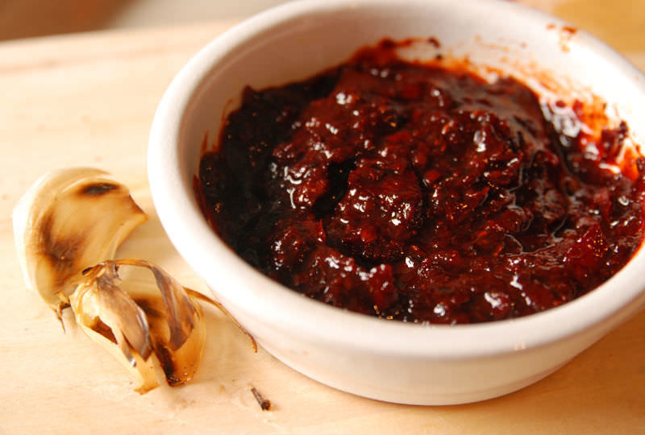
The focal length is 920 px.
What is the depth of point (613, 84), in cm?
17.2
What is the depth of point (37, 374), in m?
0.155
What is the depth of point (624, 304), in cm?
13.5
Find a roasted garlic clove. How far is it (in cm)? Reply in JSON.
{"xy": [71, 229], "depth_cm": 16.1}
